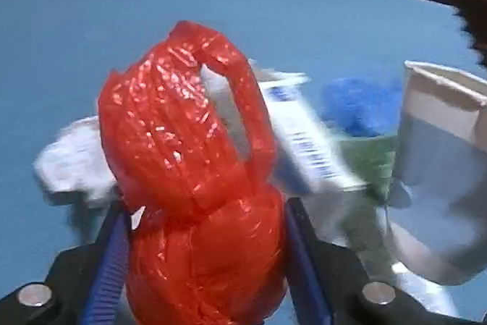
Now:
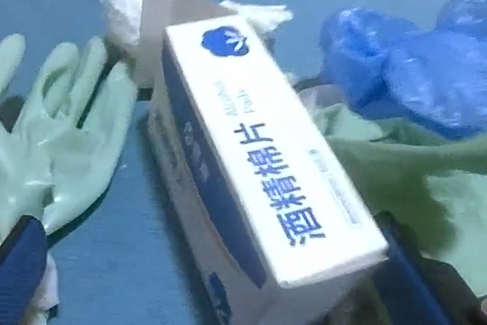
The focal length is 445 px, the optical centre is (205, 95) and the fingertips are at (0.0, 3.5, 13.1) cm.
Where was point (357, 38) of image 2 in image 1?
[346, 94]
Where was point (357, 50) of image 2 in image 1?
[345, 101]
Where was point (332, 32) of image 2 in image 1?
[330, 91]
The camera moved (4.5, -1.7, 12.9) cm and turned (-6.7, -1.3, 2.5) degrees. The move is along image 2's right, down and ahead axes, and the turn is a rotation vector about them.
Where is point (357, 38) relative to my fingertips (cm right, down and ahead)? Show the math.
Match in image 1: (346, 94)
Lens distortion: small
Corrected for the turn = (346, 94) rotated by (6.7, 1.3, -2.5) degrees = (357, 35)
Parallax in y = 35 − 38 = -3 px, too small to triangulate
Depth ≈ 16.8 cm
Right of the camera ≈ 6.0 cm
Down from the camera ≈ -2.3 cm
From the fingertips = (right, down, depth) − fingertips = (6.0, -2.3, 16.8) − (0.0, 3.5, 13.1) = (6.0, -5.8, 3.7) cm
If I closed now, would that point be between the fingertips? no
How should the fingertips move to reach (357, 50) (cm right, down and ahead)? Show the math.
Match in image 1: (345, 101)
Lens distortion: small
Corrected for the turn = (345, 101) rotated by (6.7, 1.3, -2.5) degrees = (356, 42)
Parallax in y = 42 − 50 = -8 px, too small to triangulate
Depth ≈ 16.6 cm
Right of the camera ≈ 6.0 cm
Down from the camera ≈ -1.8 cm
From the fingertips = (right, down, depth) − fingertips = (6.0, -1.8, 16.6) − (0.0, 3.5, 13.1) = (6.0, -5.3, 3.5) cm
If I closed now, would that point be between the fingertips? no
